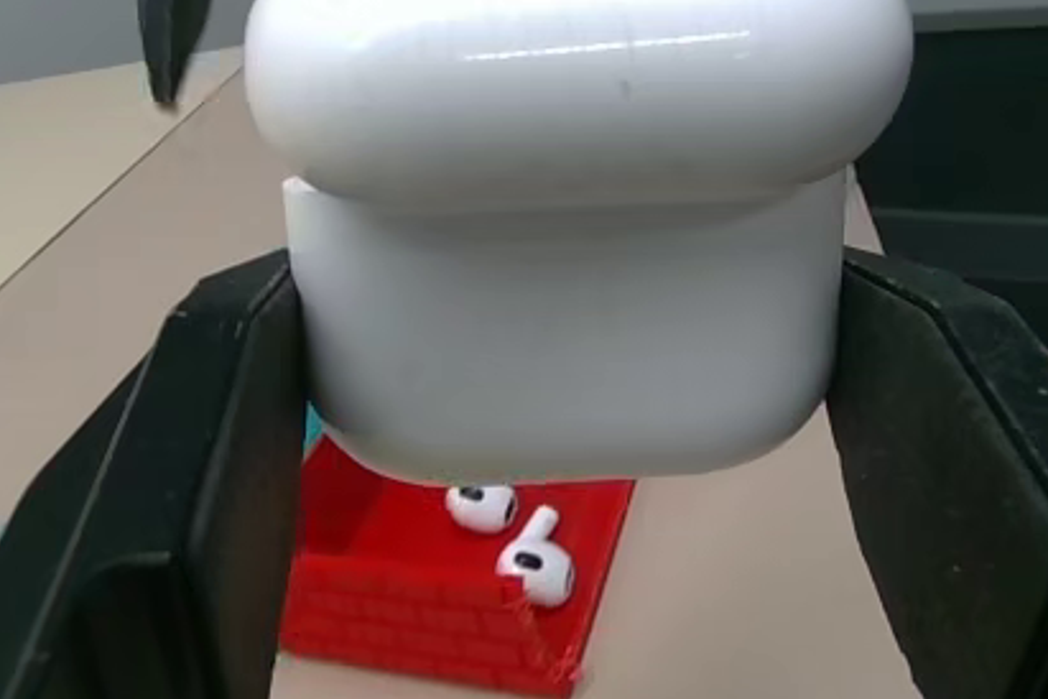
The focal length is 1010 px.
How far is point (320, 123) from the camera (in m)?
0.073
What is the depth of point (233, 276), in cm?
9.0
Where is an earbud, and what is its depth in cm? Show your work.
Position in the image: (552, 570)
Endpoints: (520, 536), (573, 581)
Apparent size = √((573 − 520)² + (581 − 536)²) = 70 px
Real size ≈ 1.6 cm
Distance = focal length × real size ÷ apparent size = 1010 × 1.6 ÷ 70 = 23.1 cm
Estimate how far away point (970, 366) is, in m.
0.071
